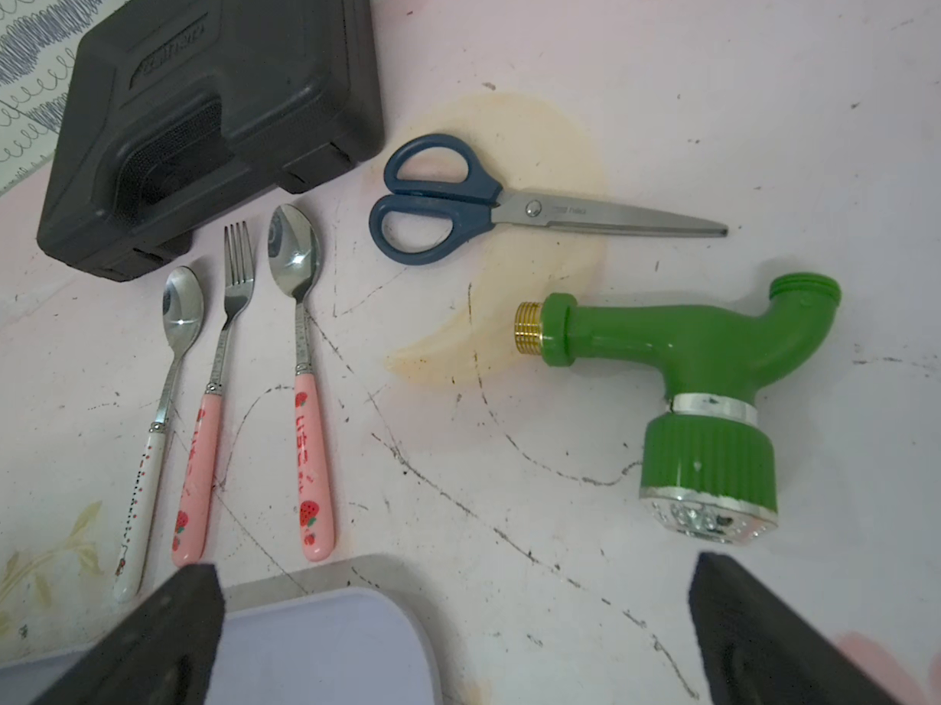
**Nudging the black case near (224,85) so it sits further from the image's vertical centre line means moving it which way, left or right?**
left

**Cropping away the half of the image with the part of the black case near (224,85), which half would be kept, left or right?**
right

